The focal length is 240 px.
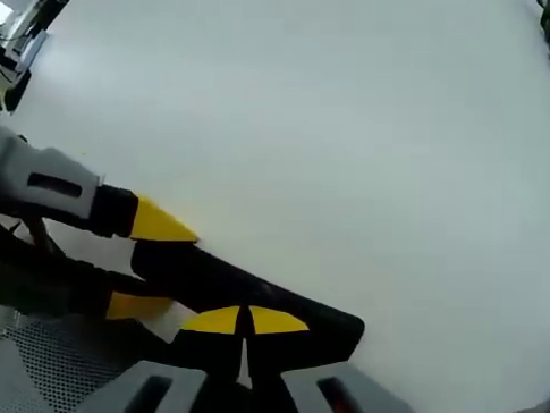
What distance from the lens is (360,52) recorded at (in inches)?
5.69

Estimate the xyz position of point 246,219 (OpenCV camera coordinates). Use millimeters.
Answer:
(-17, 8, 143)

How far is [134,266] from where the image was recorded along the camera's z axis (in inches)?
5.30

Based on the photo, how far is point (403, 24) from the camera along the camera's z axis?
0.465 feet

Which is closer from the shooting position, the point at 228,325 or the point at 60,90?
the point at 228,325

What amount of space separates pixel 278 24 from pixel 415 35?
0.397ft

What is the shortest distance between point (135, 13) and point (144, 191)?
251 mm

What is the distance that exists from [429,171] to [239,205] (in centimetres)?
12.5

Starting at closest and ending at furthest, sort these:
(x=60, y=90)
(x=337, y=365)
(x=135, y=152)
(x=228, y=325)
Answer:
(x=337, y=365) → (x=228, y=325) → (x=135, y=152) → (x=60, y=90)

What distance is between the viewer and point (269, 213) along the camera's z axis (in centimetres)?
14.2

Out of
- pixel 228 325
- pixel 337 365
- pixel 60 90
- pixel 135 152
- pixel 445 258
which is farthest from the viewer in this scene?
pixel 60 90

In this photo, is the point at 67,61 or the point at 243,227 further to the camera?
the point at 67,61

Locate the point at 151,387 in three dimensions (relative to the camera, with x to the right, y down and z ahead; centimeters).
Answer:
(-3.1, 5.0, 4.4)

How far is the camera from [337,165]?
0.458 ft

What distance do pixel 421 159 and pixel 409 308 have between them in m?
0.094

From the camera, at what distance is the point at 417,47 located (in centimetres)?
13.9

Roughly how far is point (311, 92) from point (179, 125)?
0.315 feet

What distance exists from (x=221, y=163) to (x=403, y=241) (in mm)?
124

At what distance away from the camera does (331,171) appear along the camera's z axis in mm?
140

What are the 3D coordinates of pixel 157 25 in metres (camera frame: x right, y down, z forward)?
(-0.119, -0.194, 0.177)

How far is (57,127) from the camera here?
0.184m

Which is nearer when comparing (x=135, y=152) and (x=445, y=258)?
(x=445, y=258)

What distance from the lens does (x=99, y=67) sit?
18.4cm
